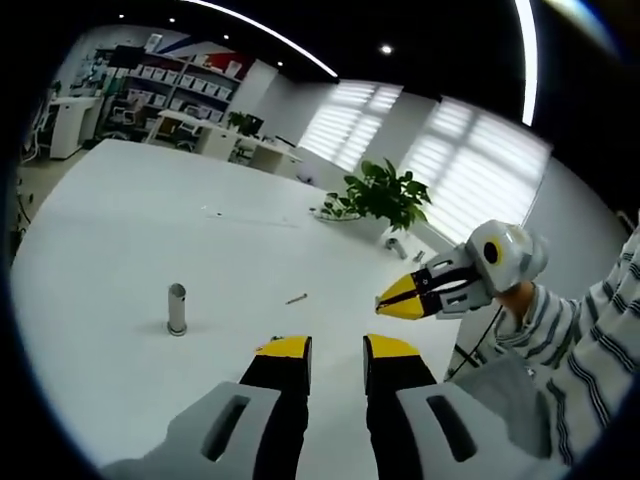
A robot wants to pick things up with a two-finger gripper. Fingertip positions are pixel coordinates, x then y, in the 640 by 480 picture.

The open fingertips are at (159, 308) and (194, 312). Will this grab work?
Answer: Yes

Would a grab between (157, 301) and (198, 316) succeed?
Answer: Yes

